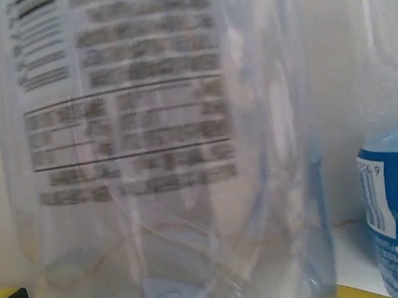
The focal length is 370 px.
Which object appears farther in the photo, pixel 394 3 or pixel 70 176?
pixel 394 3

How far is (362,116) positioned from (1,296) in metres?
0.110

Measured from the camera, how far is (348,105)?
11.3 cm

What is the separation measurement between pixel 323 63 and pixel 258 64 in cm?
2.1

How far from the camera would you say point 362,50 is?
0.115 metres

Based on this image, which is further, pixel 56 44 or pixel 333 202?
pixel 333 202

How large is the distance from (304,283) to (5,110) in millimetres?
91

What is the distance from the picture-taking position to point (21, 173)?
0.085m

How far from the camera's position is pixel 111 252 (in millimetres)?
83

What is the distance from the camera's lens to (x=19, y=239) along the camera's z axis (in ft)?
0.280

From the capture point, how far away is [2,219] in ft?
0.280

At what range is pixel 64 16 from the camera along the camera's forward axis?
8.2 cm

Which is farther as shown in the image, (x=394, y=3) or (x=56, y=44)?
(x=394, y=3)

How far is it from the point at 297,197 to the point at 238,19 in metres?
0.051

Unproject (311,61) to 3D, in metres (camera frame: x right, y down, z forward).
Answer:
(0.032, -0.025, 0.110)

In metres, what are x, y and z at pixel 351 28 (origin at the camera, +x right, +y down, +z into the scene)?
(0.045, -0.035, 0.114)

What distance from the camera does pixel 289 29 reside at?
10.7cm

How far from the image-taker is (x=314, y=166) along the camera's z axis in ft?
0.354

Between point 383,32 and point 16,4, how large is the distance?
103 mm

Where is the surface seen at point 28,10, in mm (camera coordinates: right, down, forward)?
(-40, -33, 83)

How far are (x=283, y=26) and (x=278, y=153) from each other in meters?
0.036
